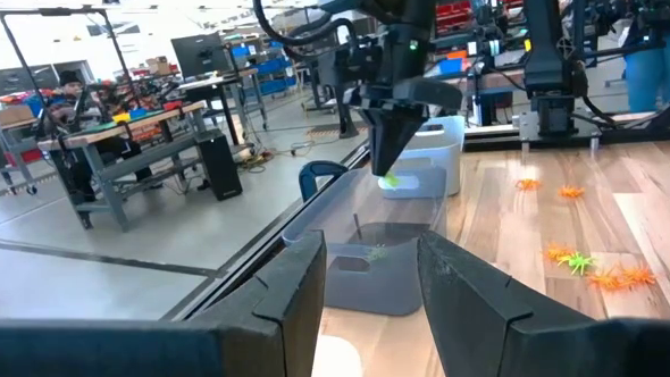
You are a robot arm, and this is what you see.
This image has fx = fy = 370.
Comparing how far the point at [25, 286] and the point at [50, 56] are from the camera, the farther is the point at [50, 56].
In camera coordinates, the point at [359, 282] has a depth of 0.34 m.
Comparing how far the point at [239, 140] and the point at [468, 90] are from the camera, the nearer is the point at [468, 90].
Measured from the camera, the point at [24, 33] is 3.37 m away.
